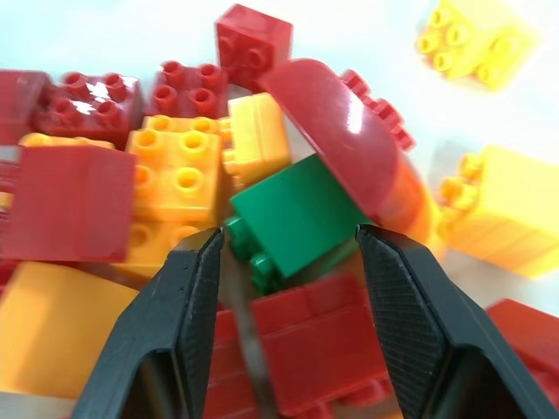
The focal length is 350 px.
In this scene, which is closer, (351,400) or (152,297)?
(152,297)

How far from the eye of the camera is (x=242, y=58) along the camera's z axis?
0.529 ft

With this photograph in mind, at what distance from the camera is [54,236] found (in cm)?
8.6

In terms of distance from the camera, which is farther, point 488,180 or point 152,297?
point 488,180

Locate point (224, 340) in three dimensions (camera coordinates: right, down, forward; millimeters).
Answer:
(-15, 39, 101)

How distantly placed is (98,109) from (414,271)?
12.4 cm

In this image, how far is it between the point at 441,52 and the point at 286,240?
0.498 feet

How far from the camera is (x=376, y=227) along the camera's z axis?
0.087 m

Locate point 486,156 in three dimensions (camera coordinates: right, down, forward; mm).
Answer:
(70, -18, 114)

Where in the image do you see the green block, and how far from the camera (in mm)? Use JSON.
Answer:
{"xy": [301, 219], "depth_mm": 105}

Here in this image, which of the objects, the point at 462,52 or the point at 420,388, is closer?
the point at 420,388

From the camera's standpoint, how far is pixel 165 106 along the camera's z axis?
13.7cm

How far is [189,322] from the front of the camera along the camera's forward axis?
62 millimetres

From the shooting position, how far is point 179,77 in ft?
0.470

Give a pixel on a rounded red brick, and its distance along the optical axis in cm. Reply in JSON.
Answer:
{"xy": [349, 140], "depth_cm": 8.5}

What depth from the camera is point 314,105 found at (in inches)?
3.59

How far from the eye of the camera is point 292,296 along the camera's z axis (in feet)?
0.325

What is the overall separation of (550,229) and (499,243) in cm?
1.5

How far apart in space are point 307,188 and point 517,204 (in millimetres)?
64
